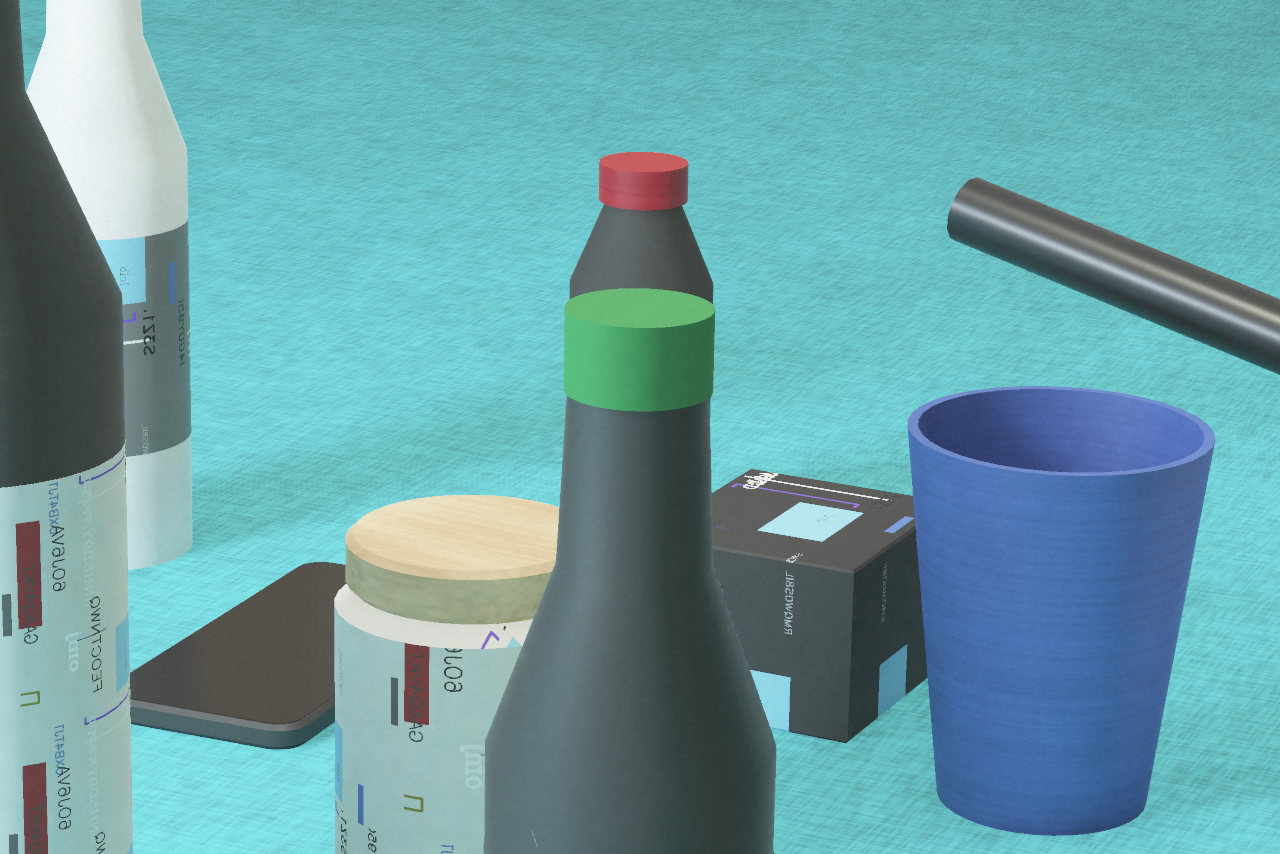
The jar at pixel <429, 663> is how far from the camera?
About 103.0 cm
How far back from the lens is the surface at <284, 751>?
About 117.2 cm
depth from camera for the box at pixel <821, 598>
About 117.8 cm
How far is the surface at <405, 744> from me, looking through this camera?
About 103.9 cm
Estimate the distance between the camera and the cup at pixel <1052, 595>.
About 109.2 cm
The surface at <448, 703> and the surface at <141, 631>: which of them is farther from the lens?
The surface at <141, 631>
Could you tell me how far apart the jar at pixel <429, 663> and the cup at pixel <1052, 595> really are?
About 18.1 cm
